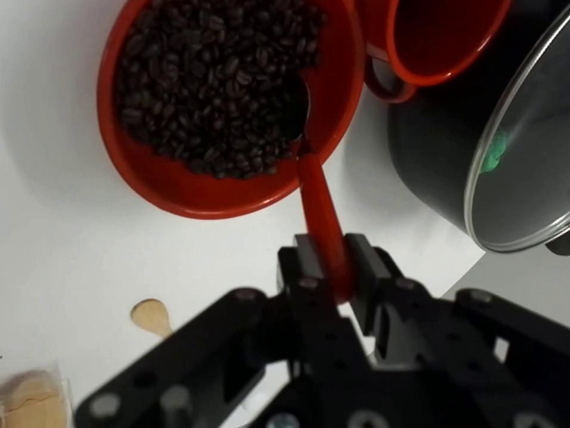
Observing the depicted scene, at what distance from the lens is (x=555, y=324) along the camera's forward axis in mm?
117

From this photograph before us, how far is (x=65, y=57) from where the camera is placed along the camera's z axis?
233 mm

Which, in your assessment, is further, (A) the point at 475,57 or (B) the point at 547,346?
(A) the point at 475,57

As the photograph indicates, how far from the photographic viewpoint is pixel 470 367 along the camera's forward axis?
9.2 cm

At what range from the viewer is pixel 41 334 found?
0.33 meters

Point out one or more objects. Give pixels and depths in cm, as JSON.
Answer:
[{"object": "red bowl", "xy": [206, 202], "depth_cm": 26.3}, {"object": "red cup", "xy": [450, 34], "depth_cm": 28.7}, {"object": "spoon", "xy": [318, 197], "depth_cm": 18.3}]

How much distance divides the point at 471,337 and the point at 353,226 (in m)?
0.34

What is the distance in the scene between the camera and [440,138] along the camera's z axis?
1.034ft

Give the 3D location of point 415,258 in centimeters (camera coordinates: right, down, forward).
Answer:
(15.6, 5.3, 54.2)

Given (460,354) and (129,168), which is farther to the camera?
(129,168)

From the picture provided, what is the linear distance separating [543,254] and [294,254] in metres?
1.14

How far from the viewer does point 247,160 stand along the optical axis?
0.910ft

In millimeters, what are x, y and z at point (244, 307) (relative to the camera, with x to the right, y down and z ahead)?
(-11, 25, 115)

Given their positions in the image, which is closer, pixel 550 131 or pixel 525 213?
pixel 550 131

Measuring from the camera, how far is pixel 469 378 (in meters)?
0.09

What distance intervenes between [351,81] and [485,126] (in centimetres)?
9.2

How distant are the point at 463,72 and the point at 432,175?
76 mm

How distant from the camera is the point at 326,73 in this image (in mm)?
265
